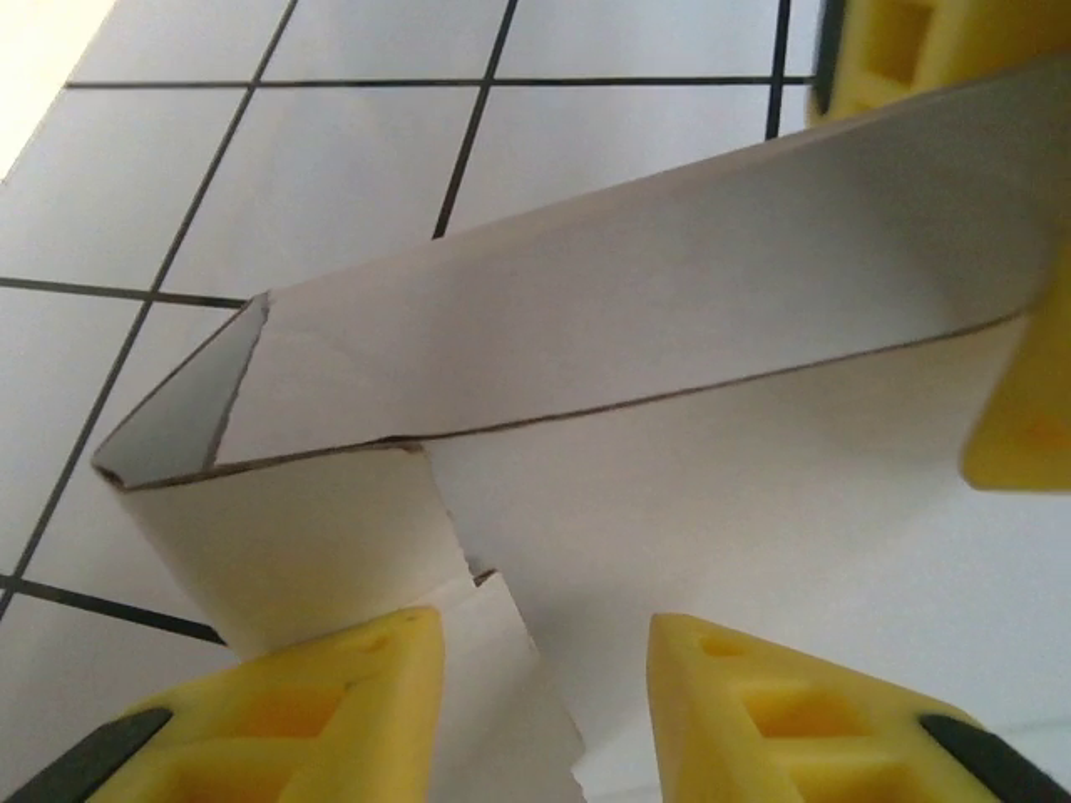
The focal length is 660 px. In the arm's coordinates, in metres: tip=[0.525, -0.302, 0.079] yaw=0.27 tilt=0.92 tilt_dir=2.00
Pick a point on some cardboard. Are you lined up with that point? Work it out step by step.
Cardboard: pixel (414, 393)
Spot straight below the gripper: (601, 674)
Offset right in the picture ≈ 0.000 m
Offset up in the picture ≈ 0.015 m
Picture right, in the arm's axes = (cos(yaw), sin(yaw)) = (cos(0.27), sin(0.27)) = (0.964, 0.267)
Picture up, in the arm's axes = (-sin(yaw), cos(yaw)) = (-0.267, 0.964)
Move = offset right × picture right + offset up × picture up = 0.000 × (0.964, 0.267) + 0.015 × (-0.267, 0.964) = (-0.004, 0.014) m
New position = tip + move = (0.525, -0.302) + (-0.004, 0.014) = (0.521, -0.288) m
Distance to move = √((-0.004)² + 0.014²) = 0.015 m
Lined up (within 0.02 m)? 0.015 < 0.02, so yes
